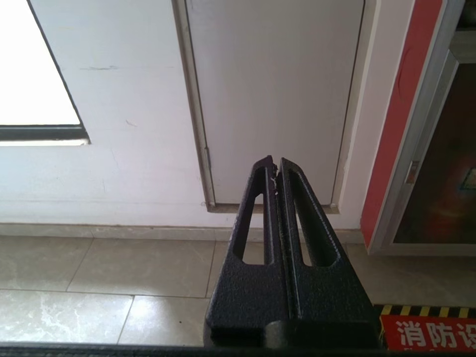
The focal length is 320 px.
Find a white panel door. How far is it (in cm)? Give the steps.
Position in the image: (271, 99)
Opposite edges: (192, 106), (346, 106)
Apparent size = 346 - 192 = 154 px
Actual size ≈ 52.8 cm
Depth = focal length * actual size / apparent size = 320 * 52.8 / 154 = 109.7 cm
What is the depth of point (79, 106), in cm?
112.2
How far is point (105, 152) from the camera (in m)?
1.25
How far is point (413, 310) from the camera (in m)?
1.22
